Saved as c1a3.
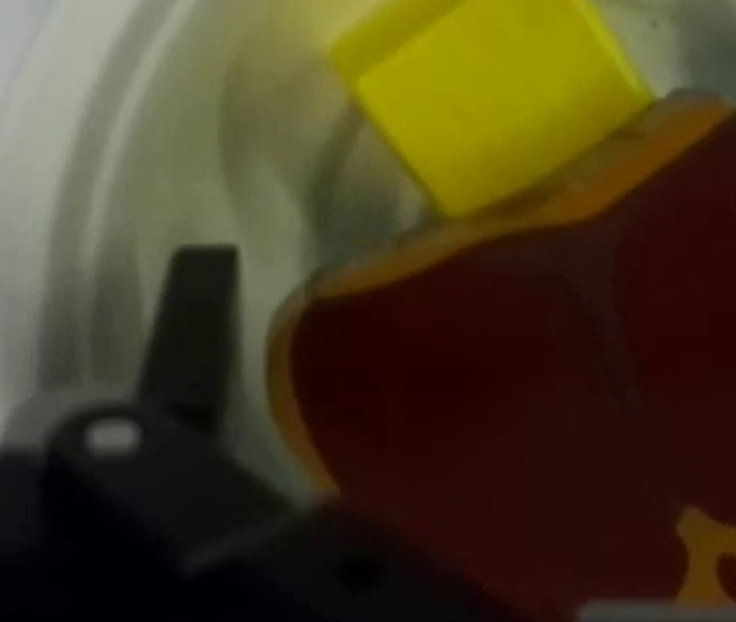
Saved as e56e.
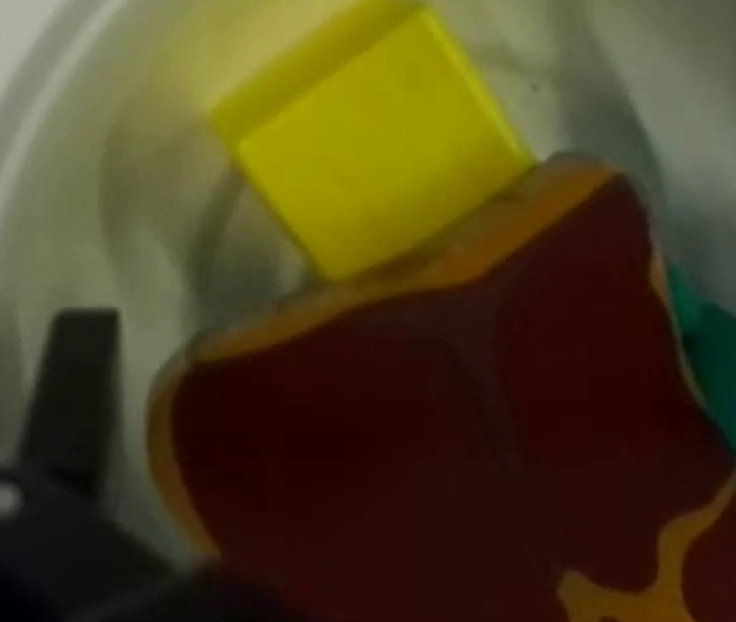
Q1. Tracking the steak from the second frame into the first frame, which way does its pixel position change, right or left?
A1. right

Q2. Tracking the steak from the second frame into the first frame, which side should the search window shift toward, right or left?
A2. right

